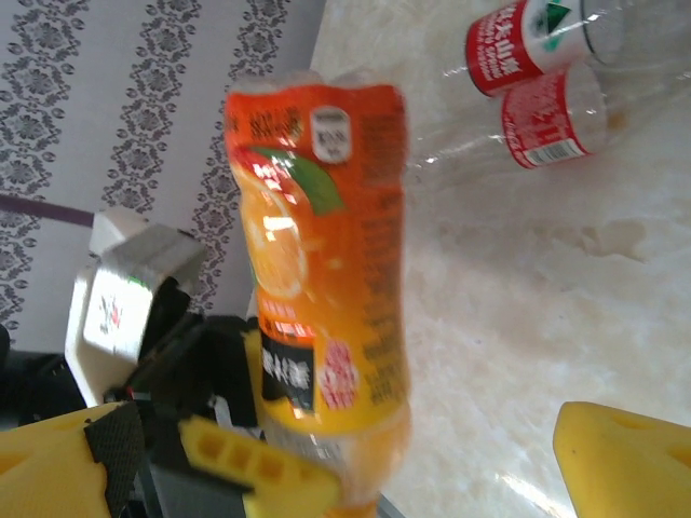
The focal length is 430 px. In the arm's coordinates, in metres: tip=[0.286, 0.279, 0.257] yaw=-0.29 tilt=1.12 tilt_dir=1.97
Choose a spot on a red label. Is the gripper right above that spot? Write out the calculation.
Red label: at (536, 119)
Where the gripper would land: right of the picture
Error right in the picture ≈ -0.030 m
Error up in the picture ≈ 0.181 m
Picture right, in the arm's axes = (cos(yaw), sin(yaw)) = (cos(-0.29), sin(-0.29)) = (0.958, -0.286)
Picture up, in the arm's axes = (-sin(yaw), cos(yaw)) = (0.286, 0.958)
Move = error right * picture right + error up * picture up = -0.030 * (0.958, -0.286) + 0.181 * (0.286, 0.958) = (0.023, 0.182) m
New position = tip + move = (0.286, 0.279) + (0.023, 0.182) = (0.309, 0.461) m
Distance to move = sqrt(0.023^2 + 0.182^2) = 0.183 m
Lined up (within 0.02 m)? 0.183 >= 0.02, so no
